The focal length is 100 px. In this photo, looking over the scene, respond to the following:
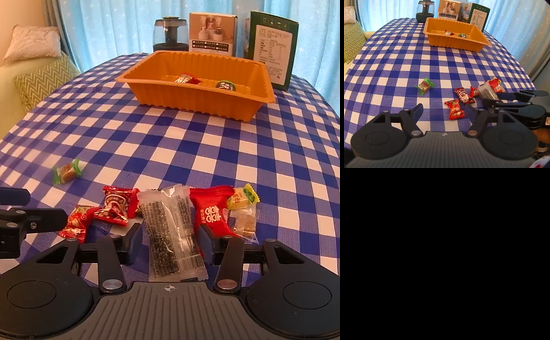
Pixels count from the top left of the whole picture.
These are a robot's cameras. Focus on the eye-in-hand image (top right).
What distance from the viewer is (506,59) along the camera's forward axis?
1.382ft

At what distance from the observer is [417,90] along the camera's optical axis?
0.724ft

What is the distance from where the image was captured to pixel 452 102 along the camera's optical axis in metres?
0.20

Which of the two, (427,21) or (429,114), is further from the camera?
(427,21)

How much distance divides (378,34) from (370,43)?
9.2 centimetres

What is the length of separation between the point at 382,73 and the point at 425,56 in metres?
0.15

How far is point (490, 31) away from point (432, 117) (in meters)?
0.98

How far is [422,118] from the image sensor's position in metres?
0.18

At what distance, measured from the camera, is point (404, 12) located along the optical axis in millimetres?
736

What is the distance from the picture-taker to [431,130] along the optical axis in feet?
0.55

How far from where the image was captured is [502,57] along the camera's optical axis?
1.404 feet

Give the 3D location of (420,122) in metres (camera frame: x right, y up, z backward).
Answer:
(-0.048, -0.081, -0.173)

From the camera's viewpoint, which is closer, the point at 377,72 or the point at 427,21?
the point at 377,72

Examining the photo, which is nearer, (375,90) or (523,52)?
(375,90)

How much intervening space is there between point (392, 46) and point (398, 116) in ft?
1.09

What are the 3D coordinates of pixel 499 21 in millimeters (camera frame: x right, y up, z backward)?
(536, 586, -682)

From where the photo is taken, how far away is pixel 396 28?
1.438 feet
